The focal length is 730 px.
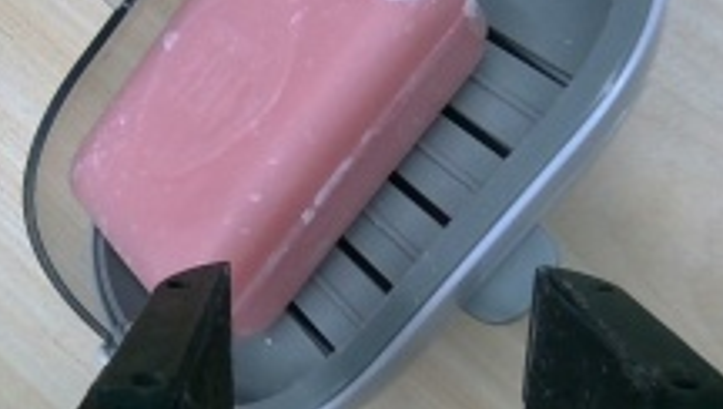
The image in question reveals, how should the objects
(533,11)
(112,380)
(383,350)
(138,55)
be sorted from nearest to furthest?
(112,380) < (383,350) < (533,11) < (138,55)

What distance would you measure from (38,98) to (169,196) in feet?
0.26

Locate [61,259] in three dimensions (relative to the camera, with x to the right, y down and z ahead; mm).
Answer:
(-82, 15, 193)

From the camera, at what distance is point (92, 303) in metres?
0.19

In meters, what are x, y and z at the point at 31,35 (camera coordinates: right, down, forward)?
(-0.090, -0.046, 0.198)

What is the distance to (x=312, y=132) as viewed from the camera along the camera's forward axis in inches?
5.53

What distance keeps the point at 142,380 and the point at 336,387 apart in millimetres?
68

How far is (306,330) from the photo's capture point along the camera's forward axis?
6.36 inches

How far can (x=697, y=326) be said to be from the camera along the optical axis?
0.571 feet

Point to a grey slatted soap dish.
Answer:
[637,62]

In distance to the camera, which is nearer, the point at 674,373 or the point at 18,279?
the point at 674,373

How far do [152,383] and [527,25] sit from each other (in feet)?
0.41

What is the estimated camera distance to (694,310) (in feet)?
0.57

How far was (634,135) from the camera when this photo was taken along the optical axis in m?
0.18

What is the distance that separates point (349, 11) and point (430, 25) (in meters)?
0.02

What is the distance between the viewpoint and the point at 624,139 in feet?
0.58

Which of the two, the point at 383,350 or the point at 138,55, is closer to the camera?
the point at 383,350

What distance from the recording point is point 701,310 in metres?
0.17
